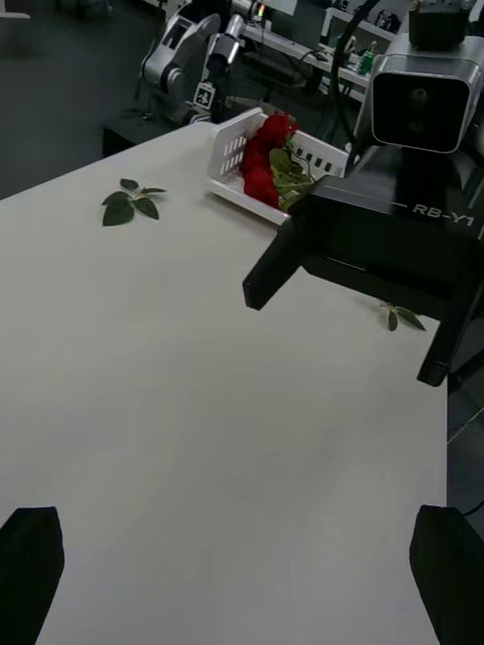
To grasp the red rose at (x=261, y=184), the gripper must open about 6 cm.
To grasp the green leaf at (x=113, y=214), the gripper must open about 5 cm.
In camera coordinates, the red rose at (x=261, y=184) has a depth of 74 cm.
